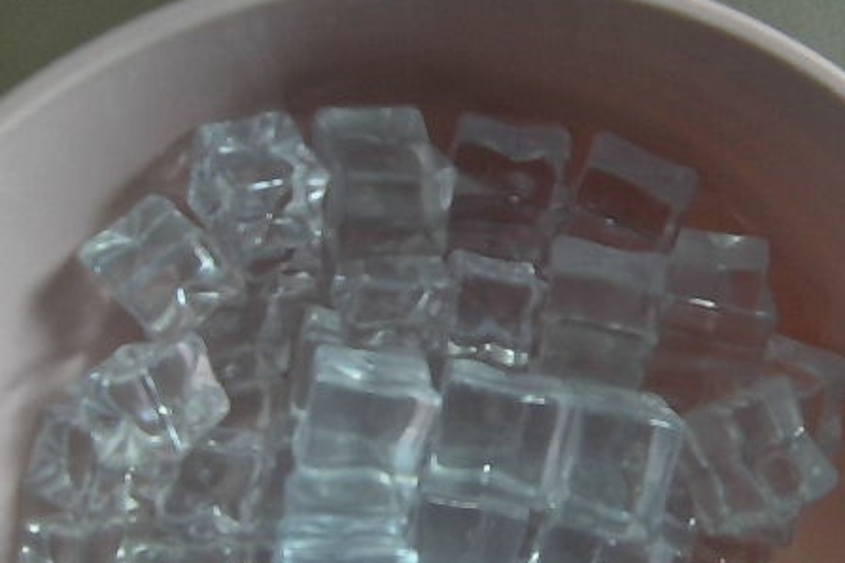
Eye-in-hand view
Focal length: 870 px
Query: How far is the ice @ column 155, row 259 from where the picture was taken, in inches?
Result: 6.2
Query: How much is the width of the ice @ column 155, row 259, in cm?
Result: 2.3
